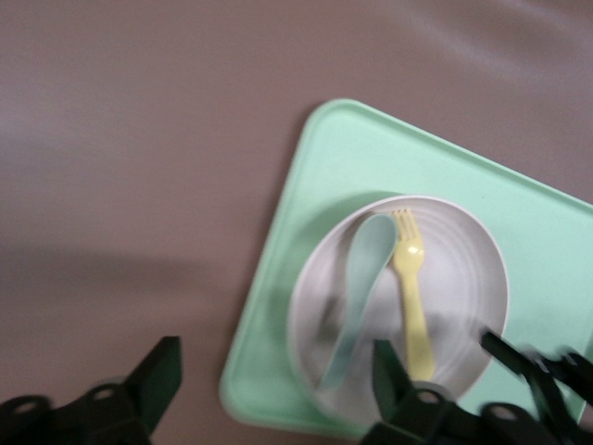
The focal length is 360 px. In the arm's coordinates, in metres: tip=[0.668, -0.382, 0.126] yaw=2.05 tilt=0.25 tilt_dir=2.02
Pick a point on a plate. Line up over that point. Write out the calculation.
Plate: pixel (463, 288)
Spot straight below the gripper: (249, 293)
Error right in the image: about 0.180 m
Error up in the image: about -0.007 m
Image right, in the arm's axes = (cos(yaw), sin(yaw)) = (cos(2.05), sin(2.05)) = (-0.461, 0.887)
Image up, in the arm's axes = (-sin(yaw), cos(yaw)) = (-0.887, -0.461)
Move = error right * image right + error up * image up = 0.180 * (-0.461, 0.887) + (-0.007) * (-0.887, -0.461) = (-0.077, 0.163) m
Target = tip + move = (0.668, -0.382) + (-0.077, 0.163) = (0.591, -0.219) m
Length of the move = sqrt((-0.077)^2 + 0.163^2) = 0.180 m
Lined up to begin with (within 0.02 m)? 0.180 >= 0.02, so no
